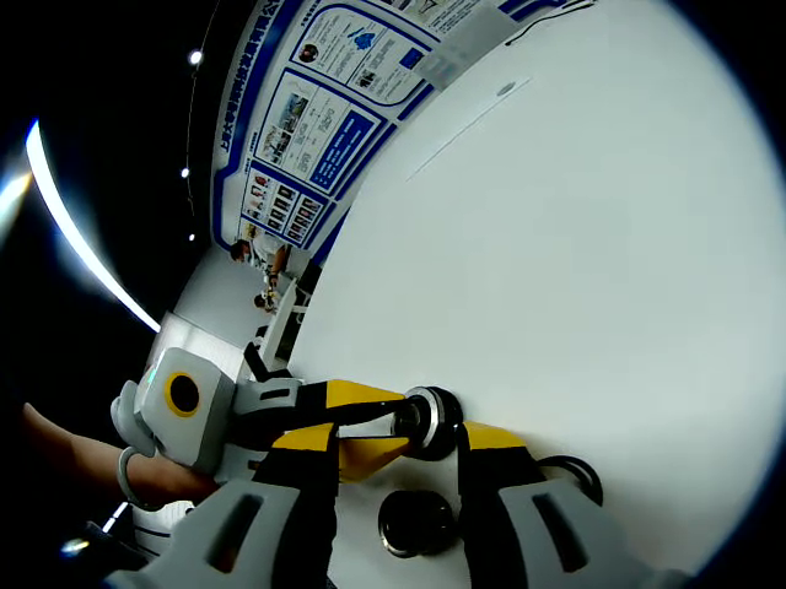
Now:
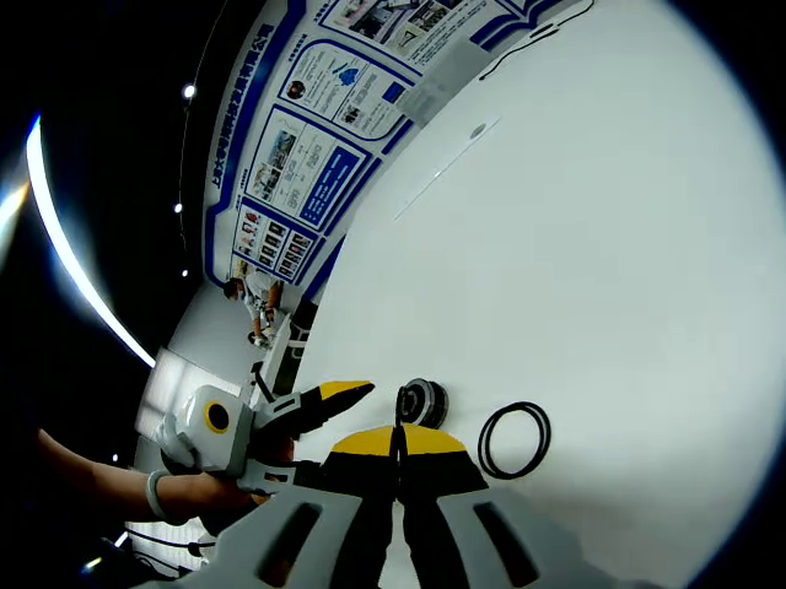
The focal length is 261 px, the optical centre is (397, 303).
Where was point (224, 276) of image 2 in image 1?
[231, 239]
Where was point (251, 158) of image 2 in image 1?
[261, 122]
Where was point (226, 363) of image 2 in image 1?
[232, 326]
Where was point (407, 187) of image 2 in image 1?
[421, 149]
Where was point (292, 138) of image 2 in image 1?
[304, 101]
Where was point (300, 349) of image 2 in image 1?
[302, 314]
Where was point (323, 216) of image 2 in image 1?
[334, 180]
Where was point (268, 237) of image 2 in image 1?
[277, 200]
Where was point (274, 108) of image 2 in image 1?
[285, 71]
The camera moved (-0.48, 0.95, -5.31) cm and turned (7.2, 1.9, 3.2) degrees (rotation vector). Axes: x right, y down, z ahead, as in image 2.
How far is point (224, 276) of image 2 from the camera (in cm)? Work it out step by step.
Match in image 1: (231, 239)
Lens distortion: too large to triangulate
Estimated depth ≈ 363.1 cm
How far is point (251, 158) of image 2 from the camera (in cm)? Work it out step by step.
Match in image 1: (261, 122)
Lens distortion: too large to triangulate
Estimated depth ≈ 201.3 cm
